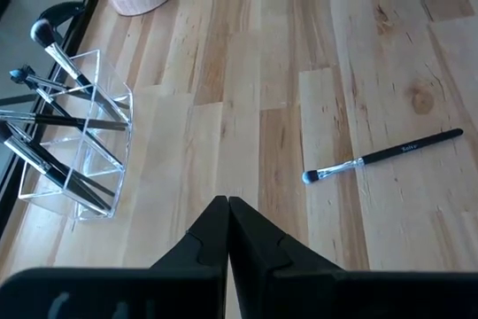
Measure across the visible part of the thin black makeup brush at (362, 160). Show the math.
Physical span ~ 13.7 cm
Opposite edges: (303, 179), (460, 129)
Span in the image = sqrt((460 - 303)**2 + (179 - 129)**2) = 165 px
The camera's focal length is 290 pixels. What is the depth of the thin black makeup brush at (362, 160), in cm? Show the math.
Distance = focal length * physical span / span in the image = 290 * 13.7 / 165 = 24.1 cm
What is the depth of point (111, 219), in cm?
31.5
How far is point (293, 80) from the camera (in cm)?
32.6
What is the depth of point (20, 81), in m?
0.305
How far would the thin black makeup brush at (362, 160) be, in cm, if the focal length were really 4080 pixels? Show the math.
Distance = focal length * physical span / span in the image = 4080 * 13.7 / 165 = 338.8 cm
